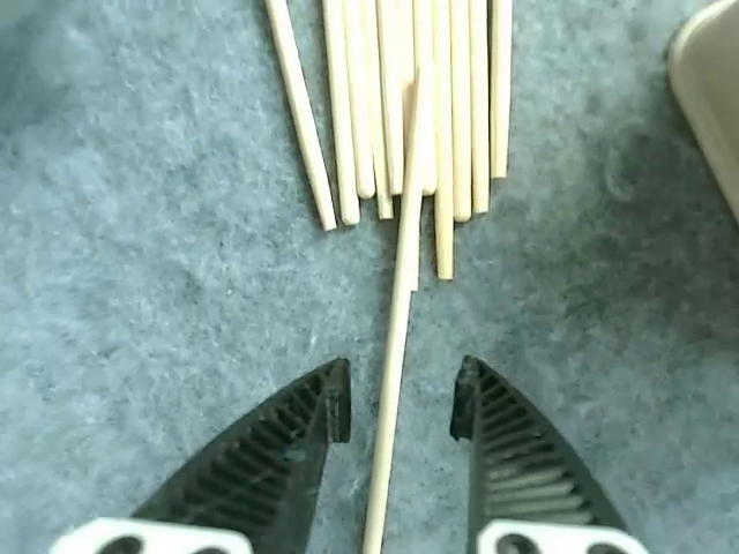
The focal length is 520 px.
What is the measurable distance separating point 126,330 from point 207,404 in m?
0.032

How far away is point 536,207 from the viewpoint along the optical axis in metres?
0.163

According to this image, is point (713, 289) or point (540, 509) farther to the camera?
point (713, 289)

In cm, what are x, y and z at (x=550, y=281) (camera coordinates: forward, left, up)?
(16.4, -5.3, -0.1)

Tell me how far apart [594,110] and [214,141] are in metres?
0.118

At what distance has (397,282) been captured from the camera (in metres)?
0.158

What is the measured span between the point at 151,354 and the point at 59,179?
0.057 m

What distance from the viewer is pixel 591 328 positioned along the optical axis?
16.5 cm

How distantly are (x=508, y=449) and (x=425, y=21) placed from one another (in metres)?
0.125

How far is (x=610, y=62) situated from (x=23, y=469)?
0.215 m

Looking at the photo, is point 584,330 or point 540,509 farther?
point 584,330

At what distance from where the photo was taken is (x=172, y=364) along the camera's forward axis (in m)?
0.155

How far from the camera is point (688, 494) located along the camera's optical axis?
0.169m

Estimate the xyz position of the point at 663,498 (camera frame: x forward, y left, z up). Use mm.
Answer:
(168, -90, -71)

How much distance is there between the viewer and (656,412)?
0.549 ft

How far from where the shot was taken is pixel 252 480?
88 millimetres

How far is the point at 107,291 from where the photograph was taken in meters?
0.153

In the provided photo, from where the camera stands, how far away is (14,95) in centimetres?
15.0

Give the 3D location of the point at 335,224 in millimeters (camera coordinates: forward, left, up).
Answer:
(158, 14, 16)

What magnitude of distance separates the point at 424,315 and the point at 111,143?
106 mm
